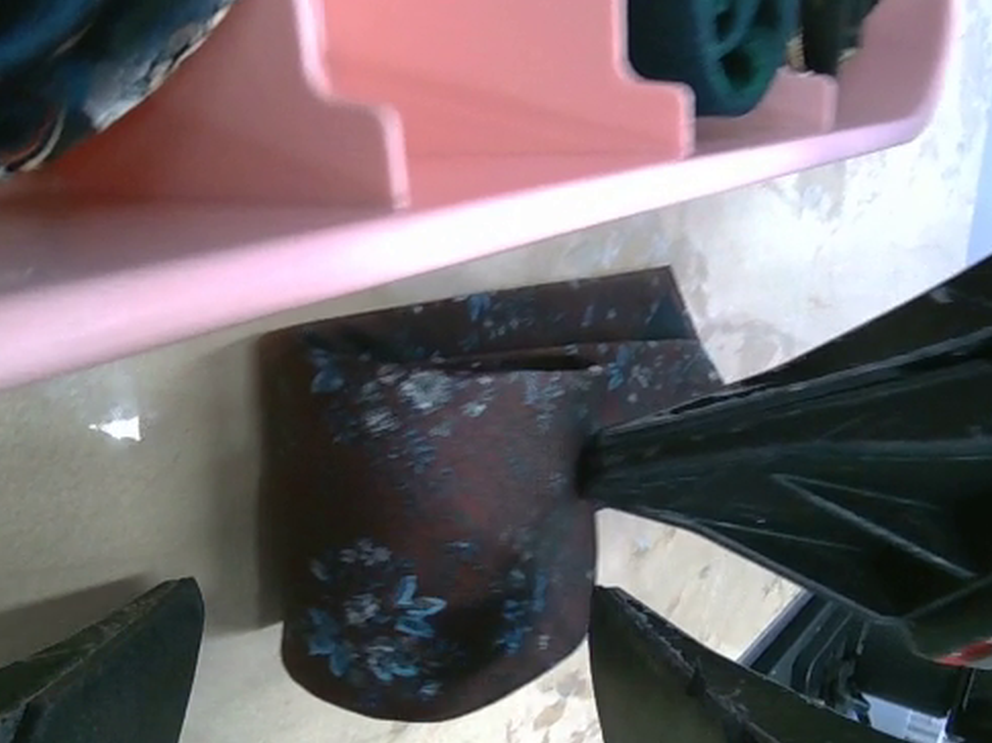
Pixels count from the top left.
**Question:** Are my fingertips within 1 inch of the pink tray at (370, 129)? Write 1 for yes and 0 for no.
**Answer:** 0

